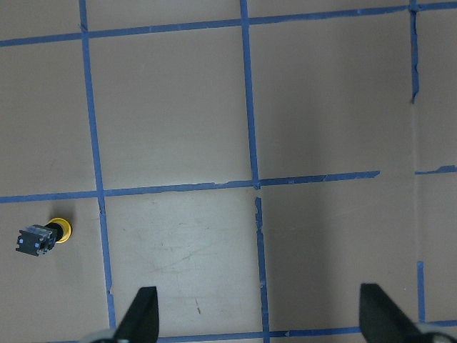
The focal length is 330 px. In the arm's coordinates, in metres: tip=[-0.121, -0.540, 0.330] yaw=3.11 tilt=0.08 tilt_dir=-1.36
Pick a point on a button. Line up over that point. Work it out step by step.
Button: at (67, 229)
Going straight down, the gripper lands at: (244, 201)
Offset right in the picture: about -0.274 m
Offset up in the picture: about -0.037 m
Picture right, in the arm's axes = (cos(yaw), sin(yaw)) = (cos(3.11), sin(3.11)) = (-1.000, 0.032)
Picture up, in the arm's axes = (-sin(yaw), cos(yaw)) = (-0.032, -1.000)
Move = offset right * picture right + offset up * picture up = -0.274 * (-1.000, 0.032) + (-0.037) * (-0.032, -1.000) = (0.275, 0.028) m
Goal = tip + move = (-0.121, -0.540) + (0.275, 0.028) = (0.154, -0.512) m
Length of the move = sqrt(0.275^2 + 0.028^2) = 0.276 m
Lined up already (within 0.02 m)? 0.276 >= 0.02, so no
